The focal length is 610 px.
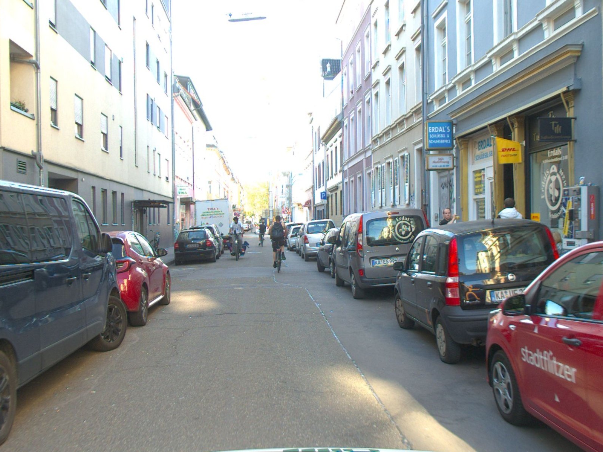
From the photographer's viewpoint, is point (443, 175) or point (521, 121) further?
point (443, 175)

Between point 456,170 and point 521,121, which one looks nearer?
point 521,121

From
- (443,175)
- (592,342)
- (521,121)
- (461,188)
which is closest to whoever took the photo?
(592,342)

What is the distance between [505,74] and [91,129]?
15.1m

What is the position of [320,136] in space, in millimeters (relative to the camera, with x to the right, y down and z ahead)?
(1741, -7865, 56418)

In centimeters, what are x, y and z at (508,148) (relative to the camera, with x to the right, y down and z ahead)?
(445, -159, 1311)

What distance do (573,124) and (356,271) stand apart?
4.85 meters

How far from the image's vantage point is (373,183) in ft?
98.3

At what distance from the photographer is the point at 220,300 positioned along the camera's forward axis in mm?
12477

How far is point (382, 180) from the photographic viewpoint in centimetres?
2806

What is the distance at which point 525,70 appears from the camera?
1219cm

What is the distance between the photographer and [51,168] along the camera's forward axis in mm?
17950

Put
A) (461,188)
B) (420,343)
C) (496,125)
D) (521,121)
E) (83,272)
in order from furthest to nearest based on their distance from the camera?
1. (461,188)
2. (496,125)
3. (521,121)
4. (420,343)
5. (83,272)

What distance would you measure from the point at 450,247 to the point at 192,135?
52.8 m

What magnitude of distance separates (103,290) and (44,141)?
458 inches

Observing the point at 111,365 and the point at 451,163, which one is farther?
the point at 451,163

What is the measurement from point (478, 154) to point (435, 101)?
11.5 ft

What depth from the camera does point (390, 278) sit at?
1231cm

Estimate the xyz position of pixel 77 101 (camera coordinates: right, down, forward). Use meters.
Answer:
(-7.69, -4.07, 20.82)

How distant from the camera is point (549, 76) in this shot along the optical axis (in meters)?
11.7

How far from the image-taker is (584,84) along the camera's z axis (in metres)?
10.4

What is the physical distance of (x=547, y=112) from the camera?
12.4 metres

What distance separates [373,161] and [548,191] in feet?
57.8
